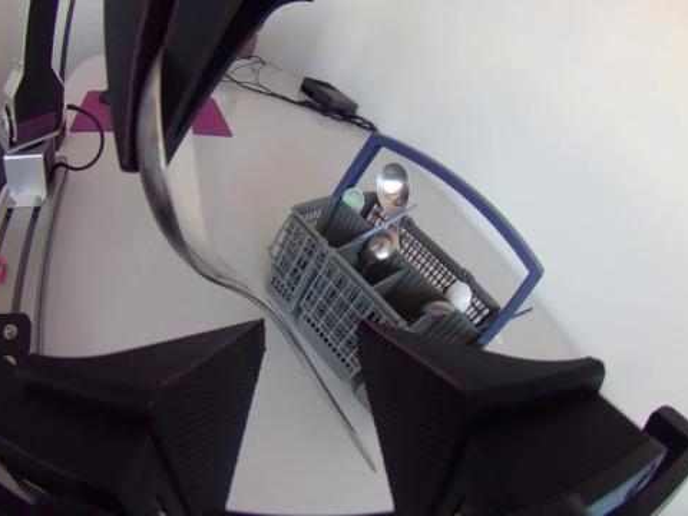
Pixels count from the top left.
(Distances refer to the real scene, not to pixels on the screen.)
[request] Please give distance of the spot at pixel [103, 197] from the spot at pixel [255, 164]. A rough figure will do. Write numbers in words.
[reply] thirty centimetres
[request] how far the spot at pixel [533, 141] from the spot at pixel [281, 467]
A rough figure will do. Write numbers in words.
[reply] eighty-two centimetres
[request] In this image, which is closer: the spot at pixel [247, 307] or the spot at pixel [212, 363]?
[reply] the spot at pixel [212, 363]
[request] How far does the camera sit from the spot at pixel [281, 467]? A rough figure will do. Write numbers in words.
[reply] twenty-four centimetres
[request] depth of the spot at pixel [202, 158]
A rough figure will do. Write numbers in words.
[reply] fifty-two centimetres
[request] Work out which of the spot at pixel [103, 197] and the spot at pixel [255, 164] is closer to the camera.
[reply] the spot at pixel [103, 197]
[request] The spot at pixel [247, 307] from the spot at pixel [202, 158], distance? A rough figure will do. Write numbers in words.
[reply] thirty-two centimetres
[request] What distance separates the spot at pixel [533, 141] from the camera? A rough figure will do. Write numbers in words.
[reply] sixty-seven centimetres
